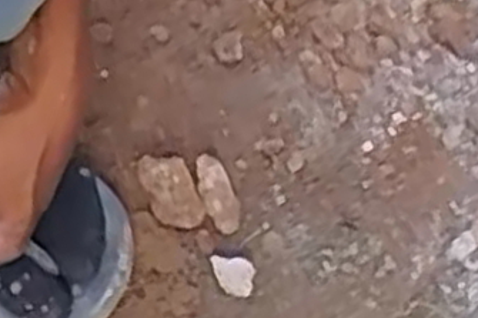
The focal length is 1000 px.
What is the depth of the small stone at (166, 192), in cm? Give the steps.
Edges: (157, 157), (186, 230)
True size ≈ 5.1 cm
Size in pixels = √((186 - 157)² + (230 - 157)²) = 79 px
Distance = focal length · true size / size in pixels = 1000 · 5.1 / 79 = 64.6 cm
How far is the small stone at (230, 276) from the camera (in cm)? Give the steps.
Edges: (212, 271), (256, 271)
True size ≈ 2.7 cm
Size in pixels = 256 - 212 = 44 px
Distance = focal length · true size / size in pixels = 1000 · 2.7 / 44 = 61.4 cm
